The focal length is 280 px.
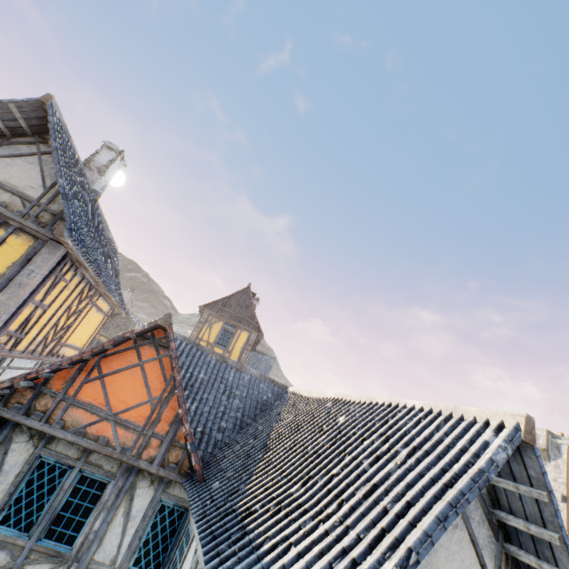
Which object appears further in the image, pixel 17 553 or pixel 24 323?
pixel 24 323

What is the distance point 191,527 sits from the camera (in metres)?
5.72

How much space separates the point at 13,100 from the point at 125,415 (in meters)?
8.07

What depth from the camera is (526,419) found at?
342 centimetres

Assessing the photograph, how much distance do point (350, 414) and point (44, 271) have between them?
27.0ft

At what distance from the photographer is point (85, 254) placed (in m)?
7.70

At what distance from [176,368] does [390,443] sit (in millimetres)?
4466

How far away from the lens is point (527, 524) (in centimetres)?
349

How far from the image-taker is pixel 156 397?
6.57 metres

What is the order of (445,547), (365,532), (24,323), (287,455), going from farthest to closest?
(24,323)
(287,455)
(445,547)
(365,532)

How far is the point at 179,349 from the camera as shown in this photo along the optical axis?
9.12 meters

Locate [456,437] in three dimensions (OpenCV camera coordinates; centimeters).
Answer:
(224, 200, 370)

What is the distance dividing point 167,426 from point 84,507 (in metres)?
2.20

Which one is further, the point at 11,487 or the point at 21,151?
the point at 21,151

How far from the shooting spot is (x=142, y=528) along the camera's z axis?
6211 millimetres

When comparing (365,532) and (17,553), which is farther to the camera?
(17,553)

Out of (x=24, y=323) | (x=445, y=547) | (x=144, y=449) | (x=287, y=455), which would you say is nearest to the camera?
(x=445, y=547)

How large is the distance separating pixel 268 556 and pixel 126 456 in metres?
4.30

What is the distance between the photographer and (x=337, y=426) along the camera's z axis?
553cm

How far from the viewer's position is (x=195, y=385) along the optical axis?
27.8 ft

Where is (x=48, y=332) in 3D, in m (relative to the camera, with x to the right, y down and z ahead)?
(-7.54, 1.52, 9.09)

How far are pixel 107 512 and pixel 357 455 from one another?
571 centimetres

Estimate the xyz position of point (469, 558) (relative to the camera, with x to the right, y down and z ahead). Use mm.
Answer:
(2345, 3470, 3600)
